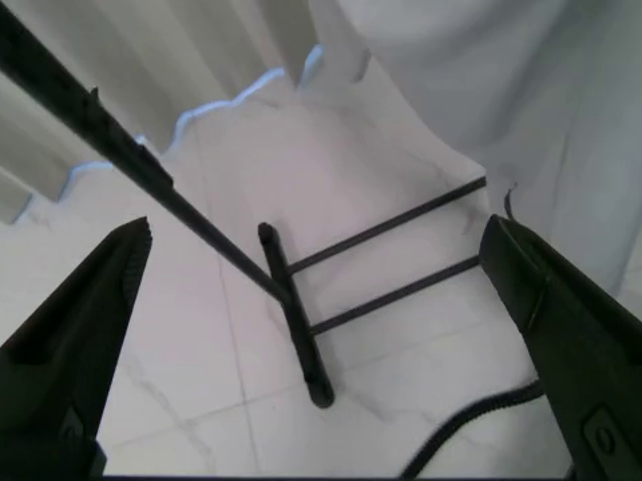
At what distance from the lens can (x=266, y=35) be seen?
1043 millimetres

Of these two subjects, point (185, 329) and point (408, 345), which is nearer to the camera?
point (408, 345)

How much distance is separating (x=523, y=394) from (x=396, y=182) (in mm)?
466

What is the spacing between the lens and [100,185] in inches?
48.08

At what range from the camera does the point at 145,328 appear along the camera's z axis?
3.163 feet

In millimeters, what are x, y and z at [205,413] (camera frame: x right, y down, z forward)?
(-230, 344, 840)

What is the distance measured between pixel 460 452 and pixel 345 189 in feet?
1.813

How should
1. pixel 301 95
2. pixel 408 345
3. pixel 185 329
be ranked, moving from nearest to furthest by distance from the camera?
pixel 408 345 < pixel 185 329 < pixel 301 95

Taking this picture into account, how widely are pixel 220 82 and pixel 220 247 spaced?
0.704 m

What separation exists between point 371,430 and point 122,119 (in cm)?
96.2

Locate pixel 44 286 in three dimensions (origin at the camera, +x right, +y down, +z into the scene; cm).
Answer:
(-74.9, 12.6, 110.7)

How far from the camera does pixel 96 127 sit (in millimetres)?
403

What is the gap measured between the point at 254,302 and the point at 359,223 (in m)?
0.278

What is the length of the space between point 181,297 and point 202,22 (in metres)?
0.656

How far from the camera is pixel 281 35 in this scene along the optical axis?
104.8cm

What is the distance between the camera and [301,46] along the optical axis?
1.116m

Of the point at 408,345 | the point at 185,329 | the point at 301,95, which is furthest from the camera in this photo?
the point at 301,95

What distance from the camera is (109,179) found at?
1.222 m

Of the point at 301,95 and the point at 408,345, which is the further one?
the point at 301,95

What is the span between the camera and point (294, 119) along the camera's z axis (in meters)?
1.113

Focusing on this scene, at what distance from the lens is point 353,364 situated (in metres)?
0.810

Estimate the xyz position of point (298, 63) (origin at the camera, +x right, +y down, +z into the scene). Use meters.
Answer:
(-0.060, -0.464, 1.135)
